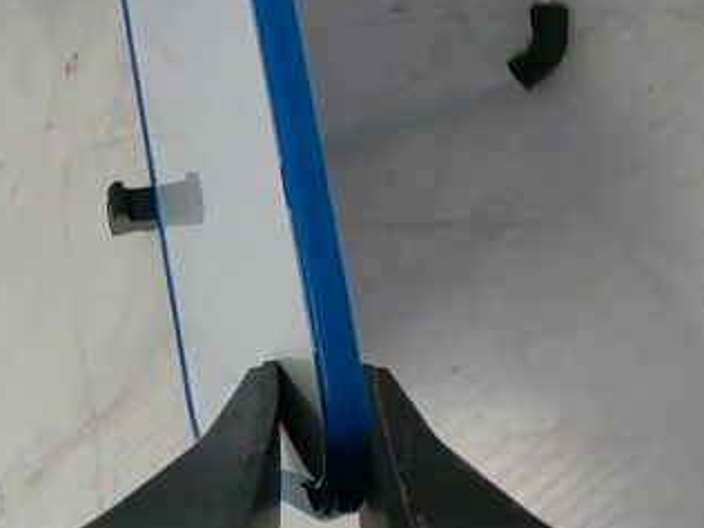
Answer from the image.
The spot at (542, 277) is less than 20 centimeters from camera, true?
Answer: No.
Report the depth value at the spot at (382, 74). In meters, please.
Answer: Approximately 0.295 meters.
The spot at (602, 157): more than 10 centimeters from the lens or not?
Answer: Yes.
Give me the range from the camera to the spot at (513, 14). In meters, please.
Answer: It's roughly 0.272 meters from the lens.
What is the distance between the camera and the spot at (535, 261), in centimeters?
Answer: About 26.5 centimeters.
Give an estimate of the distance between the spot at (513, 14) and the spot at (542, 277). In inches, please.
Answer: Looks like 3.2 inches.
